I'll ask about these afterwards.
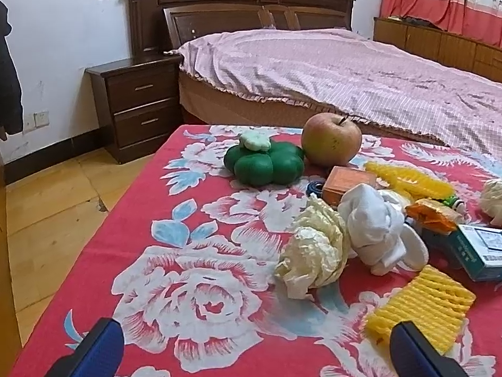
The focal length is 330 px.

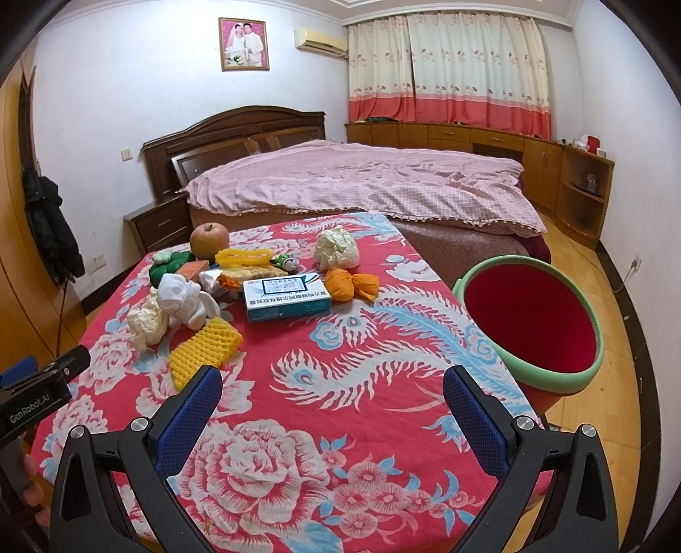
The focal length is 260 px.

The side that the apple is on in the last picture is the left.
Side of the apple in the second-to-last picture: right.
